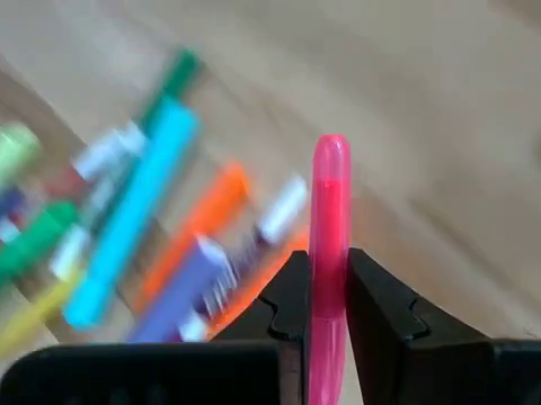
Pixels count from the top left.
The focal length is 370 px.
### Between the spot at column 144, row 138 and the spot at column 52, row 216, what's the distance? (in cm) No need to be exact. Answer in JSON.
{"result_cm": 6}

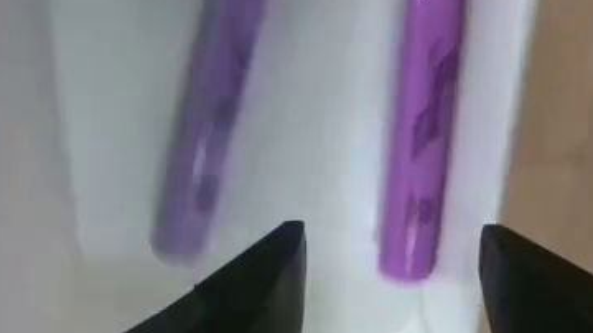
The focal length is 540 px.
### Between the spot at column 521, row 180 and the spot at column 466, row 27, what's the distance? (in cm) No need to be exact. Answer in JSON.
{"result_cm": 5}

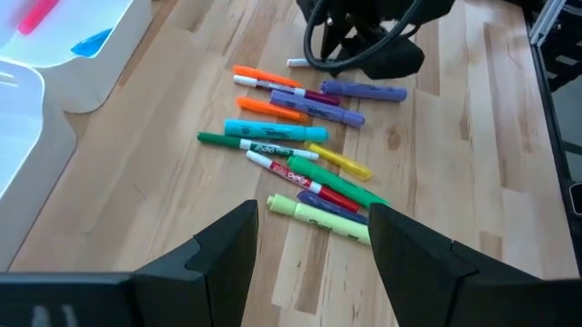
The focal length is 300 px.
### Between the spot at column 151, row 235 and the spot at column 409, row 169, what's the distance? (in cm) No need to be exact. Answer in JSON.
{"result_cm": 30}

